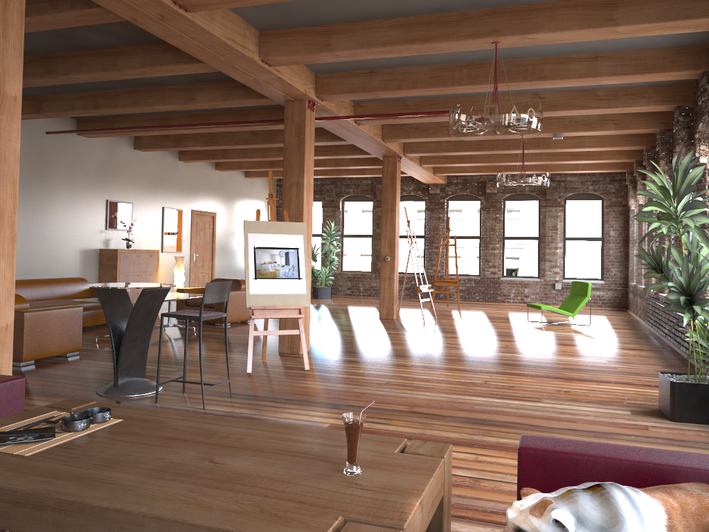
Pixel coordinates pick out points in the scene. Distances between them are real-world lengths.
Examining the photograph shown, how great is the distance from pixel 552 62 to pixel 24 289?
7812 mm

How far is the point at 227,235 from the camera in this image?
15.1m

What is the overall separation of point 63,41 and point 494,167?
9750 millimetres

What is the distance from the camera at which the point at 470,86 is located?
6.86 m

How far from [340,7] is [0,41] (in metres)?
2.87

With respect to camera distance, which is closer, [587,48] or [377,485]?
[377,485]

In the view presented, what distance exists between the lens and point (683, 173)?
473 cm

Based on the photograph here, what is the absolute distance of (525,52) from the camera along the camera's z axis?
21.3 feet

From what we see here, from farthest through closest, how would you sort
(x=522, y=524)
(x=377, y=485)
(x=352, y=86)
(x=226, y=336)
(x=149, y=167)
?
(x=149, y=167) > (x=352, y=86) > (x=226, y=336) > (x=377, y=485) > (x=522, y=524)

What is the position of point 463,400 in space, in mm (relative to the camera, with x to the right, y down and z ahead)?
(931, 1391, 5235)

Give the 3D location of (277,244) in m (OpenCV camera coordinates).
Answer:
(-0.83, 0.08, 6.67)

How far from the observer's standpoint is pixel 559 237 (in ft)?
50.1

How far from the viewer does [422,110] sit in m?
8.48

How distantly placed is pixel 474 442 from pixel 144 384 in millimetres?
2862

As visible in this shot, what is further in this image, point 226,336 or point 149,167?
point 149,167

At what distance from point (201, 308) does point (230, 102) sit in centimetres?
382

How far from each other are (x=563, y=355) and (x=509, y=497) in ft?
16.4

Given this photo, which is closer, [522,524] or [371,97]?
[522,524]

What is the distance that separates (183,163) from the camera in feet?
43.8

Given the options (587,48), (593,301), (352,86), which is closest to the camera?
(587,48)

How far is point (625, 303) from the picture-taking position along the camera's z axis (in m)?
14.7

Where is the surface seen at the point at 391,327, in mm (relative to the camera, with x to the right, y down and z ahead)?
(618, 1506, 10230)

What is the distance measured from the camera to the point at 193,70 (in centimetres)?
646
